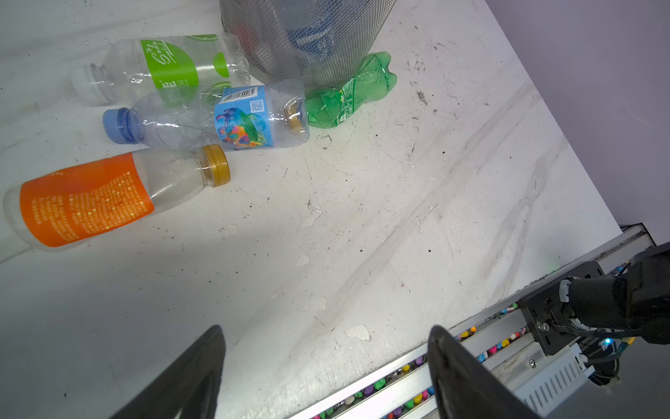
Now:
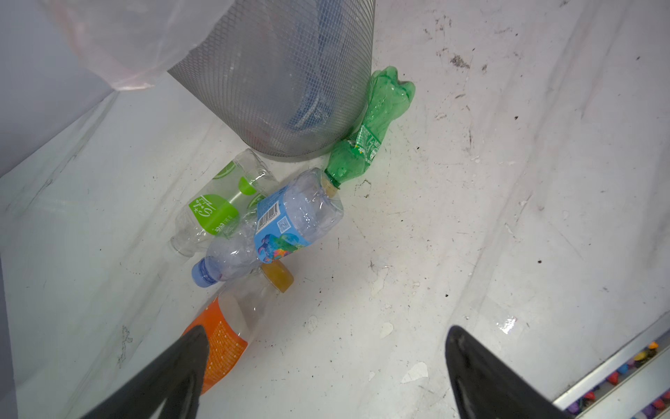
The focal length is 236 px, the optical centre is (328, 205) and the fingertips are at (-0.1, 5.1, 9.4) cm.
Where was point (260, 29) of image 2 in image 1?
out of view
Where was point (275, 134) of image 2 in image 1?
[274, 36]
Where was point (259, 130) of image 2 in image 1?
[260, 22]
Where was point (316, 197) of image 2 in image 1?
[296, 104]
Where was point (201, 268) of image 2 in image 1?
[121, 116]
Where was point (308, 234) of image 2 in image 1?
[277, 130]
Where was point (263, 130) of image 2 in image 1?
[265, 24]
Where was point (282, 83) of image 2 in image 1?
out of view
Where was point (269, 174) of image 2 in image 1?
[247, 72]
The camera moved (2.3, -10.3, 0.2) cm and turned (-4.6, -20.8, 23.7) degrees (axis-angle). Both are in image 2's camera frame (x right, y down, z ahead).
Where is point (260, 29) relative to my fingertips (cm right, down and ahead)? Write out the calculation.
Match in image 1: out of view, so can't triangulate
Depth by eye ~ 15.2 cm
Right of the camera ~ -4.4 cm
Down from the camera ~ -10.6 cm
From the fingertips = (right, down, depth) - fingertips = (-4.4, -10.6, 15.2) - (-0.1, 5.1, 9.4) = (-4.3, -15.7, 5.8) cm
If I closed now, would that point be between the fingertips? no
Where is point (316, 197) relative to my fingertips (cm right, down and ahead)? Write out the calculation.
Match in image 1: (296, 104)
Lens distortion: small
With the camera's turn undone = (296, 104) rotated by (4.6, 20.8, -23.7) degrees = (337, 87)
Disparity in y = 87 - 197 = -110 px
Pixels from centre = 87 - 205 = -118 px
Depth = (focal length * move down - pixels from centre * move ahead) / disparity = (236 * (-10.3) - (-118) * 0.2) / (-110) = (-2430.8 - (-23.6)) / (-110) = -2407.2 / (-110) = 21.9 cm
Right of the camera = (x - centre x) * depth / focal length = (316 - 328) * 21.9 / 236 = -1.1 cm
Down from the camera = (y - centre y) * depth / focal length = (197 - 205) * 21.9 / 236 = -0.7 cm
From the fingertips = (right, down, depth) - fingertips = (-1.1, -0.7, 21.9) - (-0.1, 5.1, 9.4) = (-1.0, -5.8, 12.5) cm
If I closed now, would that point be between the fingertips? no
